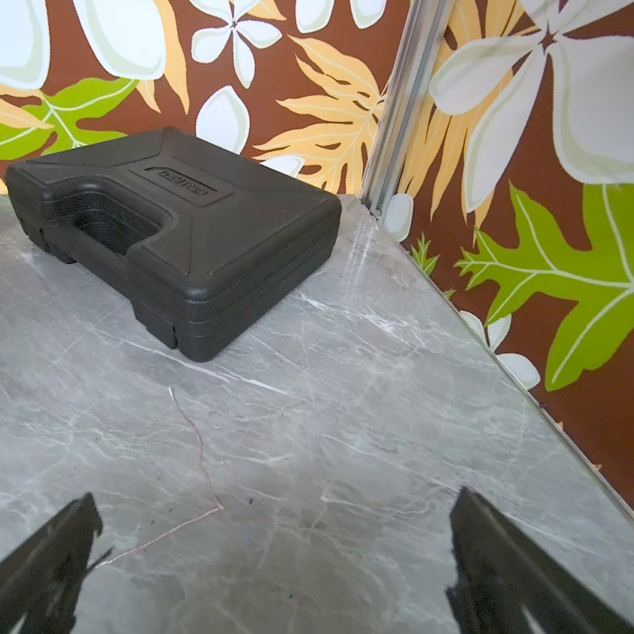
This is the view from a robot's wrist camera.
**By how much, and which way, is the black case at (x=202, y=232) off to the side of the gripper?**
Left: 4.6 centimeters.

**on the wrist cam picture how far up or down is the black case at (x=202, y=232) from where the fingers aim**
Up: 2.6 centimeters.

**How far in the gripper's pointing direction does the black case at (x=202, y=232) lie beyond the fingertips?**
18.3 centimeters.

